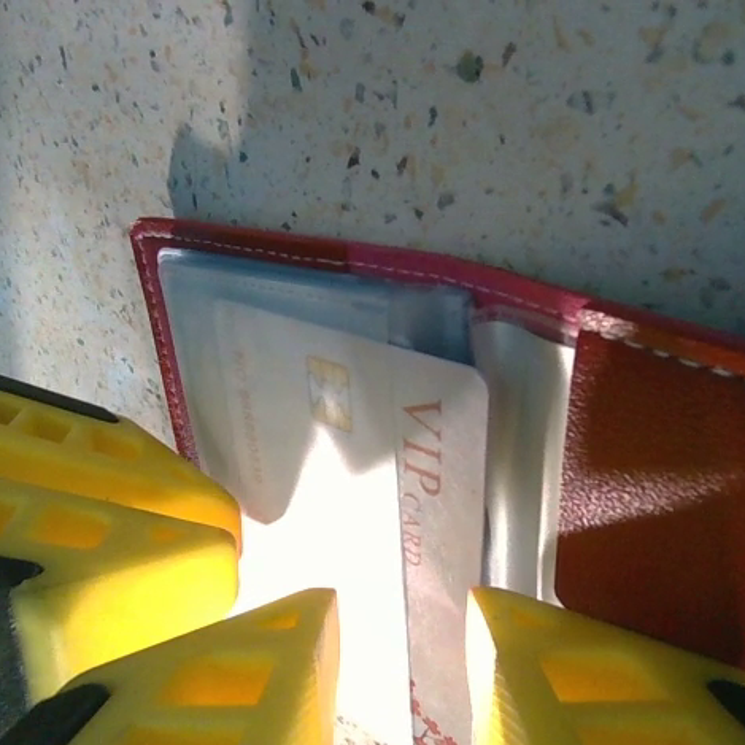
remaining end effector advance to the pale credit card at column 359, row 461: 0.015 metres.
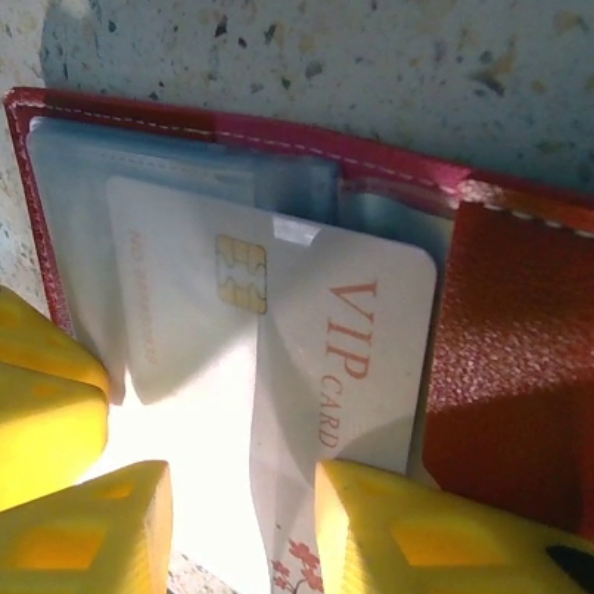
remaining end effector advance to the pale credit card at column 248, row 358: 0.010 metres.
